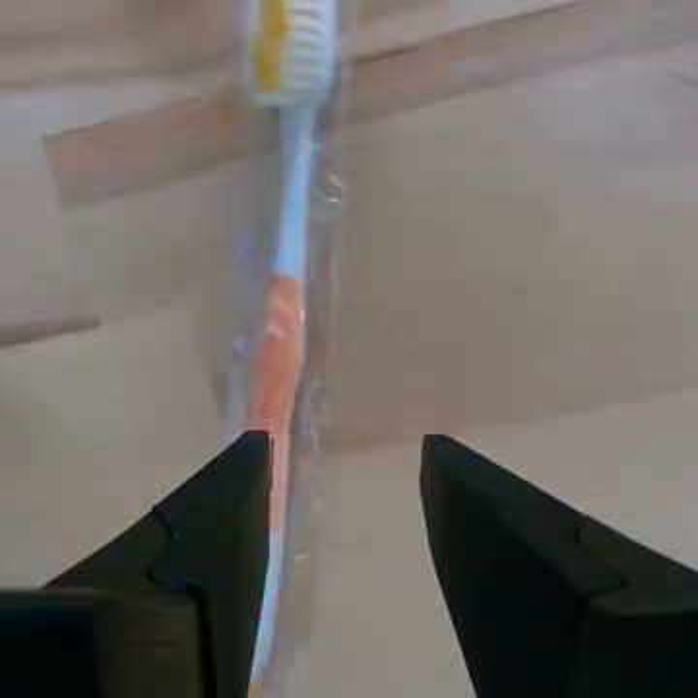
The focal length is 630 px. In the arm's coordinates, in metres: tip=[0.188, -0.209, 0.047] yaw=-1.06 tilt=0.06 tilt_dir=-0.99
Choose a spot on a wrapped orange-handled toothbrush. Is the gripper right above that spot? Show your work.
Wrapped orange-handled toothbrush: at (280, 291)
Where the gripper would land: (314, 367)
Gap right in the picture ≈ -0.009 m
Gap up in the picture ≈ 0.019 m
Picture right, in the arm's axes = (cos(yaw), sin(yaw)) = (cos(-1.06), sin(-1.06)) = (0.489, -0.872)
Picture up, in the arm's axes = (-sin(yaw), cos(yaw)) = (0.872, 0.489)
Move = gap right × picture right + gap up × picture up = -0.009 × (0.489, -0.872) + 0.019 × (0.872, 0.489) = (0.012, 0.017) m
Goal = tip + move = (0.188, -0.209) + (0.012, 0.017) = (0.200, -0.192) m
Length of the move = √(0.012² + 0.017²) = 0.021 m
Lined up (within 0.02 m)? 0.021 ≥ 0.02, so no
